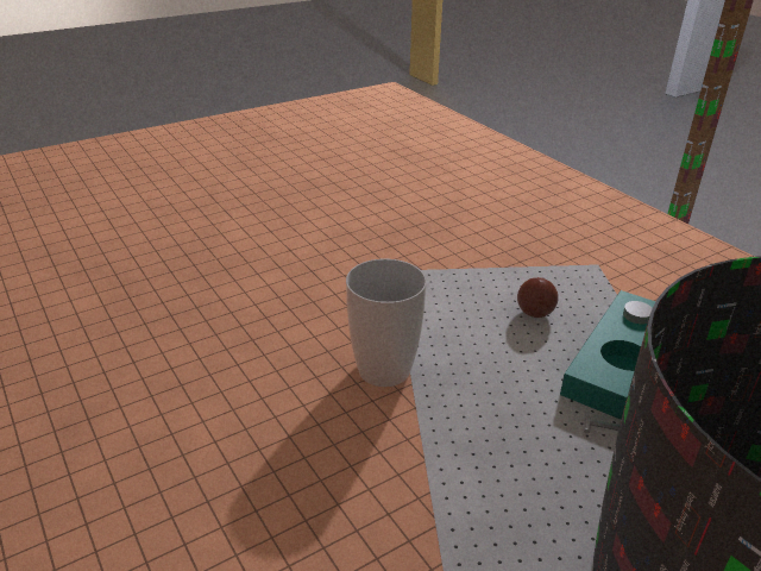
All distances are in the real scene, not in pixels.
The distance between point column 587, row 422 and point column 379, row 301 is 7.8 inches.
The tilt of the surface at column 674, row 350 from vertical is 0 deg.
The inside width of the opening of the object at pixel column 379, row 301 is 2.5 inches.
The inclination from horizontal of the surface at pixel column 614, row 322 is 0 deg.
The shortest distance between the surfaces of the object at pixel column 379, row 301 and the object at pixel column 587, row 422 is 5.9 inches.
